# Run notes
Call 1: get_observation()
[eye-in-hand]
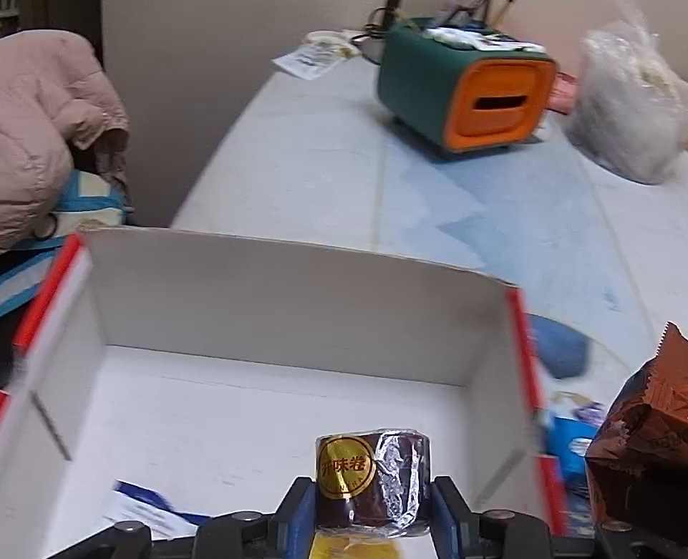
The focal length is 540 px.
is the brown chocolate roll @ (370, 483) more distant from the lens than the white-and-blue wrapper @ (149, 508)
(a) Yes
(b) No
b
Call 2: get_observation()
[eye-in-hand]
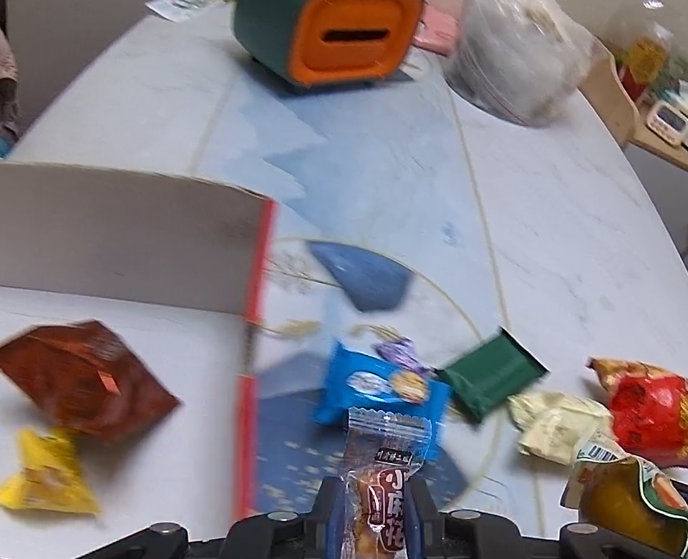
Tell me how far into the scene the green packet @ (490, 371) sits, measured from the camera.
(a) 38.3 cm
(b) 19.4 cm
a
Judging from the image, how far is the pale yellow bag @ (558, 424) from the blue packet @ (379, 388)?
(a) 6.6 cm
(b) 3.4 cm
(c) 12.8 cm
c
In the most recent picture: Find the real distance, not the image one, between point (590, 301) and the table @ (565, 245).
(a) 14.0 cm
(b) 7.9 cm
b
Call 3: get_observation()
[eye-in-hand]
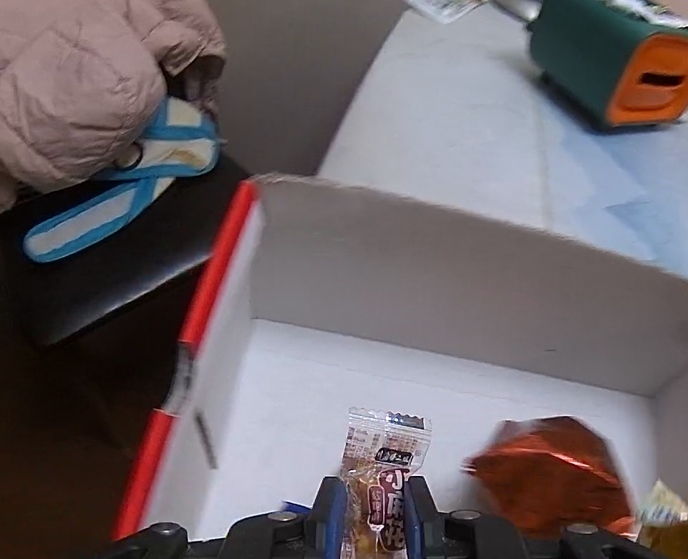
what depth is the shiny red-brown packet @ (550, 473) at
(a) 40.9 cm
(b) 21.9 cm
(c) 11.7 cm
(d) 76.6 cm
b
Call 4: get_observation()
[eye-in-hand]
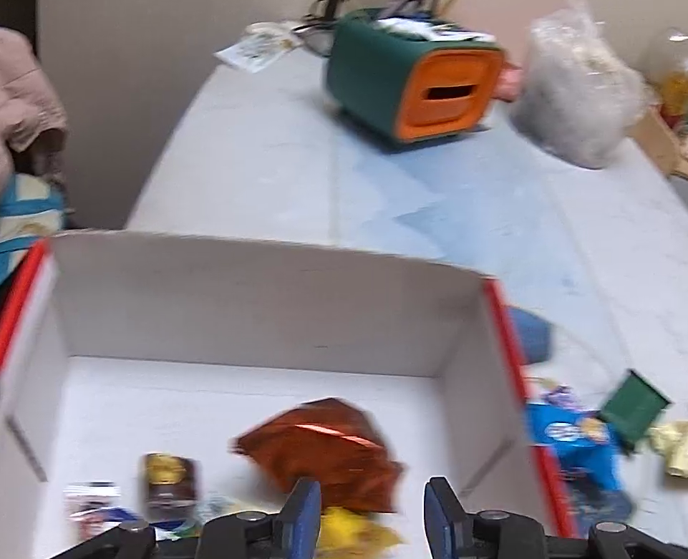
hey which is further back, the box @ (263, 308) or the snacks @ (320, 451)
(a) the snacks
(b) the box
b
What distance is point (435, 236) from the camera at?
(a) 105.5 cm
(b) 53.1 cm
b
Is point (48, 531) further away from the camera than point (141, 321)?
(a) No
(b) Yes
a
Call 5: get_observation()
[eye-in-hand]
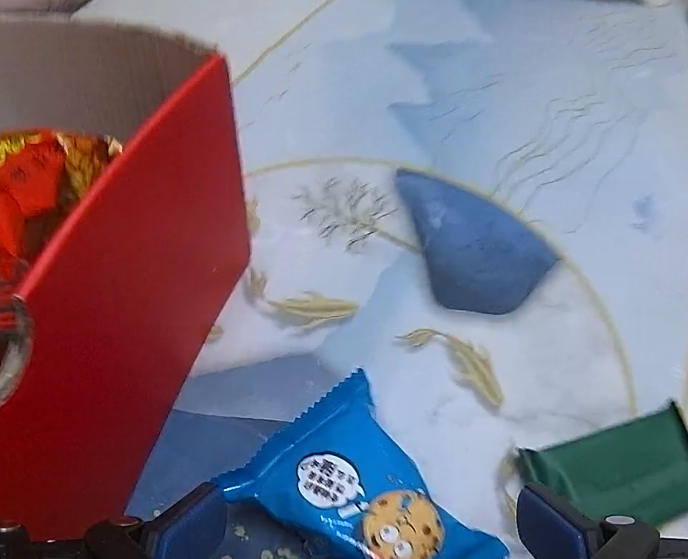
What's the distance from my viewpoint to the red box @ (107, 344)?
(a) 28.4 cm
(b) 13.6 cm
b
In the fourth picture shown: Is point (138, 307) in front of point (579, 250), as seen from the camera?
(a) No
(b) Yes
b
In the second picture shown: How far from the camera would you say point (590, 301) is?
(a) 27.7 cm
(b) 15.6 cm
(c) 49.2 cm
c
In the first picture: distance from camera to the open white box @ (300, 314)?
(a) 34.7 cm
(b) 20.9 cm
a
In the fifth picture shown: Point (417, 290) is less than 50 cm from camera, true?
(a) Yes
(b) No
a
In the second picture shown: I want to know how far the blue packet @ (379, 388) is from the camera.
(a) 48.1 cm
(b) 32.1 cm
b
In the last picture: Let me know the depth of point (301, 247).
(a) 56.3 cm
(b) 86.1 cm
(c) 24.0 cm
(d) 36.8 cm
c
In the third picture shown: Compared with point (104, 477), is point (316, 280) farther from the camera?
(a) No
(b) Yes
a
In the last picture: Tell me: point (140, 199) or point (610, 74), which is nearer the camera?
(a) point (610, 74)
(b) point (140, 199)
b
